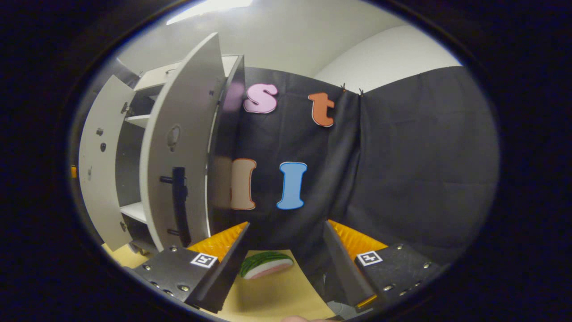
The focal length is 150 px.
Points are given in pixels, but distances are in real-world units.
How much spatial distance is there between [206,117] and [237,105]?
335 millimetres

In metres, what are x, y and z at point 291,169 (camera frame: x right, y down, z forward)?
(0.029, 0.035, 0.818)

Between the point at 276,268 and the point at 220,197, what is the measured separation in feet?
1.57

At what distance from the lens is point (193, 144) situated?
0.27 meters

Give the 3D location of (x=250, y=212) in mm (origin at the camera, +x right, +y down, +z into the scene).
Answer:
(-210, 314, 761)

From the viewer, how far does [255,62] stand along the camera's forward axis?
1614 millimetres

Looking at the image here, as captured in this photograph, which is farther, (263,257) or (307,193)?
(307,193)

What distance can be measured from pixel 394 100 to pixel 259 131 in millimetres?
894

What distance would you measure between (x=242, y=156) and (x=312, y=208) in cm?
55.9

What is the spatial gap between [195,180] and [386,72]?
1417mm

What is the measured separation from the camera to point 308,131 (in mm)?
834

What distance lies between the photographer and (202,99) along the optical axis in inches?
9.90

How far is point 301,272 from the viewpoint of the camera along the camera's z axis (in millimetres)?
582

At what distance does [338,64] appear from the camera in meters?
1.34

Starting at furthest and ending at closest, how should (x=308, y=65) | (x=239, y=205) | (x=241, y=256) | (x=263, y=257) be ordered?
(x=308, y=65) → (x=239, y=205) → (x=263, y=257) → (x=241, y=256)

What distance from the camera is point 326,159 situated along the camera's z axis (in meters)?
0.88

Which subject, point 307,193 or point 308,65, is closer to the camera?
point 307,193

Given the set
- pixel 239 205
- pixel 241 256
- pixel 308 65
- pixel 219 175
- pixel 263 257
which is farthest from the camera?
pixel 308 65

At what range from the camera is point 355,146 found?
2.981 feet

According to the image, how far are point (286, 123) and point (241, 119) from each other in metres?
0.25

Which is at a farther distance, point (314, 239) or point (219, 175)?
point (314, 239)

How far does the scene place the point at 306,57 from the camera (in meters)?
1.51

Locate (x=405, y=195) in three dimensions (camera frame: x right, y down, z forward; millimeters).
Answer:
(625, 186, 541)
